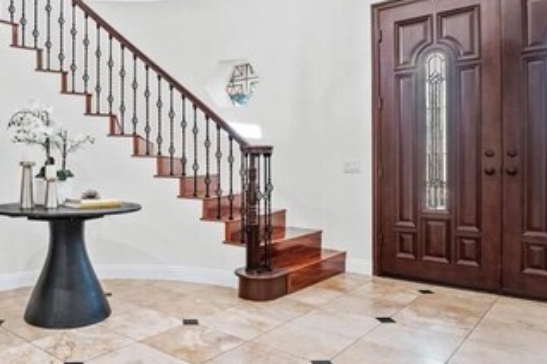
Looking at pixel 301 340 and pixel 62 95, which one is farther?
pixel 62 95

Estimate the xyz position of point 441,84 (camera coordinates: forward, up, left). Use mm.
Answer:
(4536, 838, -1362)

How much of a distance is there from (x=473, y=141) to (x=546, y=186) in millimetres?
583

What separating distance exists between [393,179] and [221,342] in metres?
2.46

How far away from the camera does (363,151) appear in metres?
4.83

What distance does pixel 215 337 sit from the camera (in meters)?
2.98

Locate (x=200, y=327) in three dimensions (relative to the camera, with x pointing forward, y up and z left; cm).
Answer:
(314, -94, 49)

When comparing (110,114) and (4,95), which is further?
(110,114)

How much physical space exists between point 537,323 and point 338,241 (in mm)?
1744

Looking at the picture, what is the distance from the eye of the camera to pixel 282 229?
4756mm

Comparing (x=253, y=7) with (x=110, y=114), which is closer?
(x=110, y=114)

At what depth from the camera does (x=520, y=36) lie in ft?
13.8

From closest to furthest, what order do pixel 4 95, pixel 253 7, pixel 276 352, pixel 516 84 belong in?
1. pixel 276 352
2. pixel 4 95
3. pixel 516 84
4. pixel 253 7

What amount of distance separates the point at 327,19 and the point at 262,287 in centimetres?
271

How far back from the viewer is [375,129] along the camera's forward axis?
476 cm

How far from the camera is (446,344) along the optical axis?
3.15 m

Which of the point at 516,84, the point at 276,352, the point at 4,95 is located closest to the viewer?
the point at 276,352

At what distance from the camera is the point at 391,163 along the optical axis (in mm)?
4708

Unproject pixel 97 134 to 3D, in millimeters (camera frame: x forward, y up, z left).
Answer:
(4263, 443, 1647)

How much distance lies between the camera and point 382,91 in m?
4.72

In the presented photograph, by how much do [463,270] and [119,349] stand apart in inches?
120

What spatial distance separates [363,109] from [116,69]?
2.74 m

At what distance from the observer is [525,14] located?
418 centimetres
